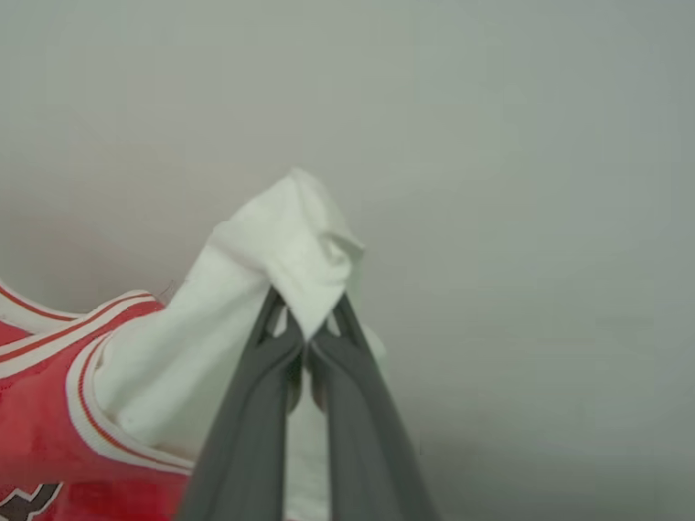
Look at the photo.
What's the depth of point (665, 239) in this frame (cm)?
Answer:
29.9
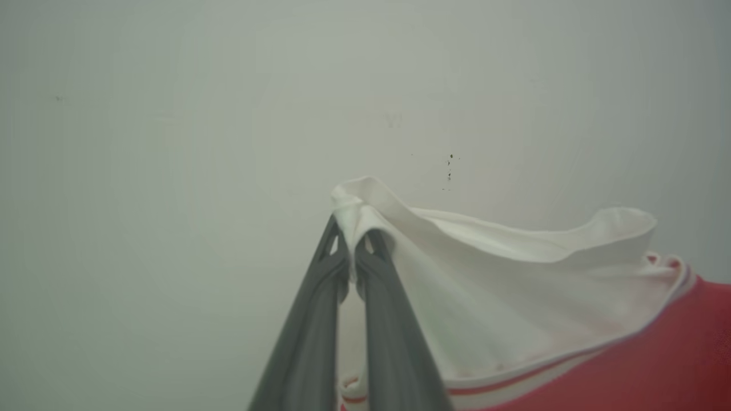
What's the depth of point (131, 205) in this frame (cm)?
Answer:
36.3
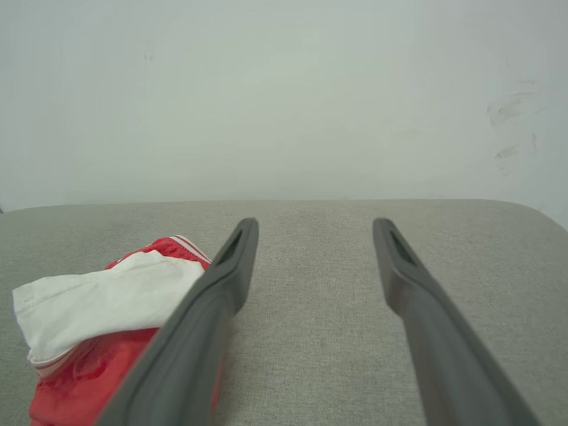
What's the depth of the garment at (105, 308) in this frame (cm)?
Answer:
20.7
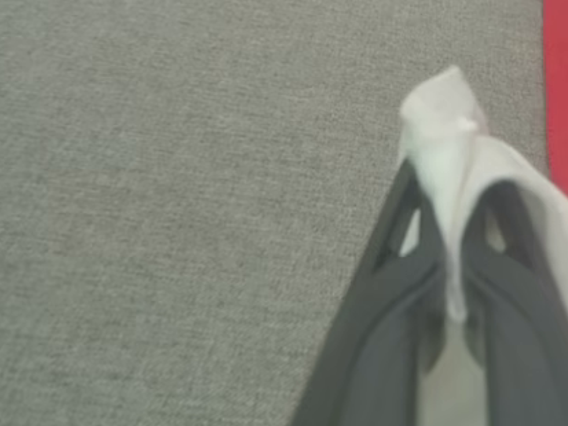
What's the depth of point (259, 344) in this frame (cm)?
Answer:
18.5
